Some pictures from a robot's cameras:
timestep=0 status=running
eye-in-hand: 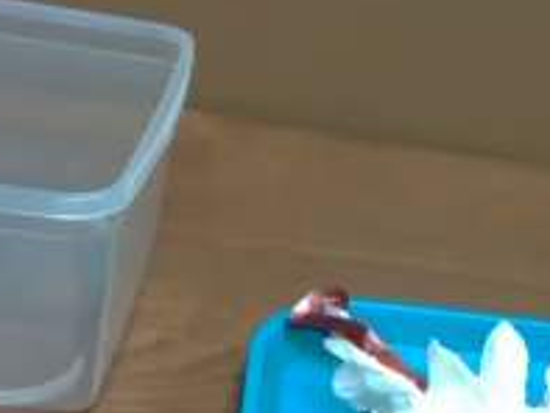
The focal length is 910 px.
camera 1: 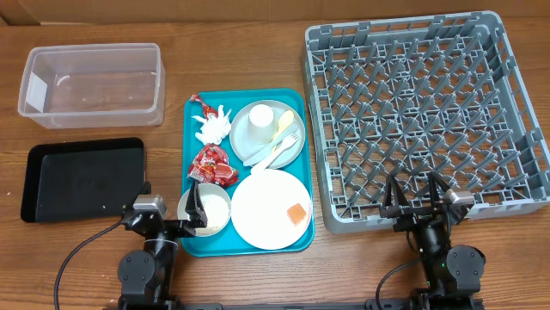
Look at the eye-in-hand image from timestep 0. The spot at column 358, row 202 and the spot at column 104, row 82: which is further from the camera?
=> The spot at column 358, row 202, it's more distant.
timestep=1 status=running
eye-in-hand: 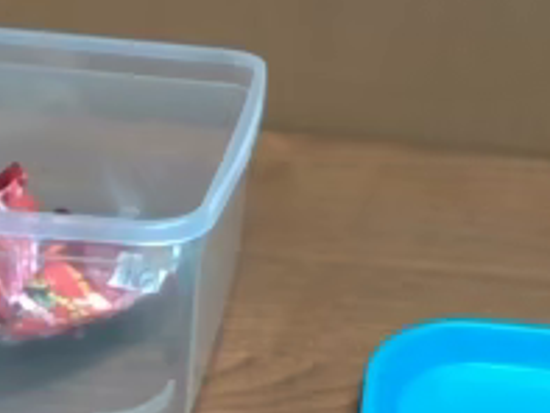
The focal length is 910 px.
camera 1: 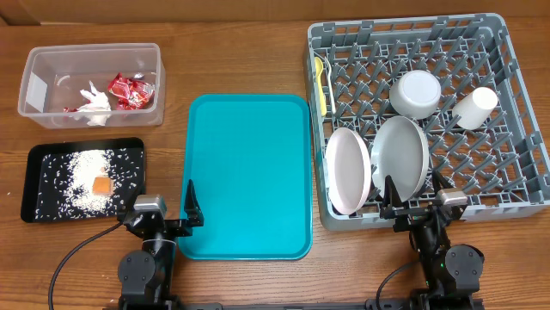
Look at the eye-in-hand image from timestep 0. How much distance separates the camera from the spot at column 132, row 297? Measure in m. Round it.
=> That's 0.39m.
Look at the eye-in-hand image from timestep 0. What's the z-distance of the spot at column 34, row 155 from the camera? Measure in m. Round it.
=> Estimated at 0.47m.
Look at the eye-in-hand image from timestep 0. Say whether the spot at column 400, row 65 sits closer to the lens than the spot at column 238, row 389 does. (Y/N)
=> N
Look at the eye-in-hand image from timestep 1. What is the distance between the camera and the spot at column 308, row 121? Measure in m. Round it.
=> The depth is 0.62m.
